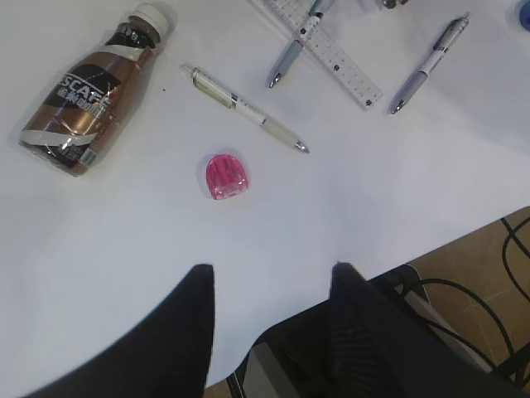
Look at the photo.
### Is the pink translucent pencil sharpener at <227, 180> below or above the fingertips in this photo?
Above

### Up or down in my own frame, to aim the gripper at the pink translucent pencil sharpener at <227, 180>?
Down

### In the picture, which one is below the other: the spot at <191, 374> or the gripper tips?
The spot at <191, 374>

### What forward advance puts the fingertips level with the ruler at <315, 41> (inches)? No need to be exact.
14 inches

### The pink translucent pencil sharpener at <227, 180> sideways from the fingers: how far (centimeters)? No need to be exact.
Left by 4 centimeters

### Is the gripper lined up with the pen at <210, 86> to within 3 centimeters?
No

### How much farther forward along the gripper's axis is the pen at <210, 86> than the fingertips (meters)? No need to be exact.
0.31 meters

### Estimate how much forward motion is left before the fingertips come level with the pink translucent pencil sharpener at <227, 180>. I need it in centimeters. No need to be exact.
26 centimeters

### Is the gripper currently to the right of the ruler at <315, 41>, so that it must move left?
No

